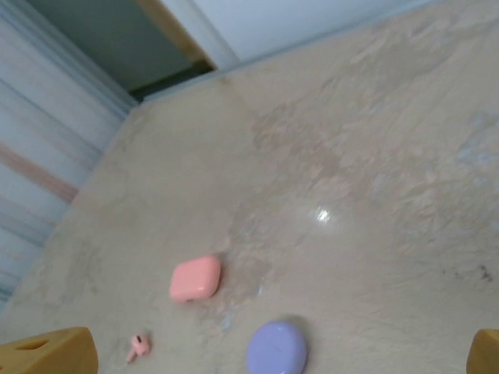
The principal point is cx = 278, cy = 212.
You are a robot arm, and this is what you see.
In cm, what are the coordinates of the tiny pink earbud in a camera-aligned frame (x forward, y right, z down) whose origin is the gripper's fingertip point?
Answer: (28.1, -14.0, 10.0)
